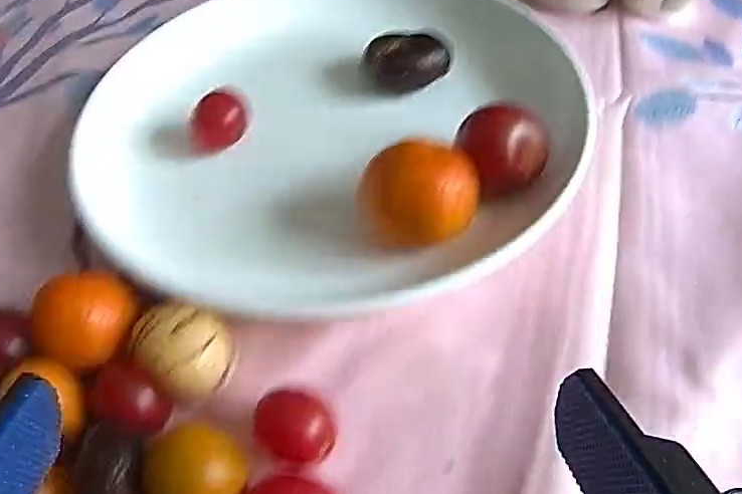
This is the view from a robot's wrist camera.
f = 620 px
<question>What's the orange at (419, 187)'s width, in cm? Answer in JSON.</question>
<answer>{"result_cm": 4.8}</answer>
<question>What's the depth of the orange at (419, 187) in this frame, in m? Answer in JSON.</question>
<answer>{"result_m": 0.232}</answer>
